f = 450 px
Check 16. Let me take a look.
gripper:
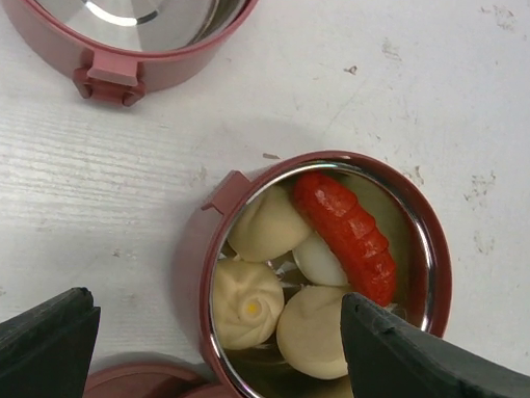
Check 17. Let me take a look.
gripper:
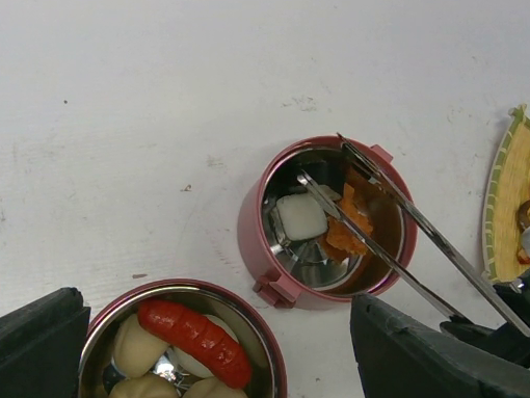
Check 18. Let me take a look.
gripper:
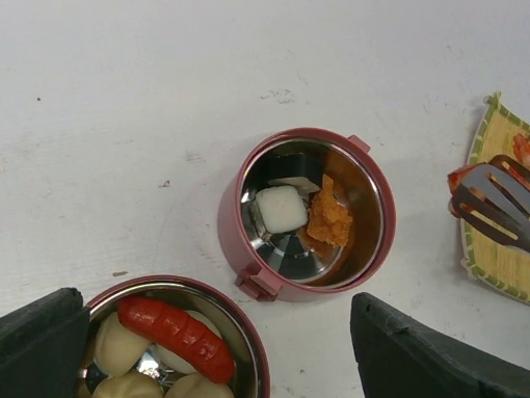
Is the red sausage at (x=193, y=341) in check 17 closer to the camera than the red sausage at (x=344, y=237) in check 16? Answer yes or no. no
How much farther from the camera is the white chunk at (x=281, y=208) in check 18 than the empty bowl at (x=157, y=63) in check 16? 174 mm
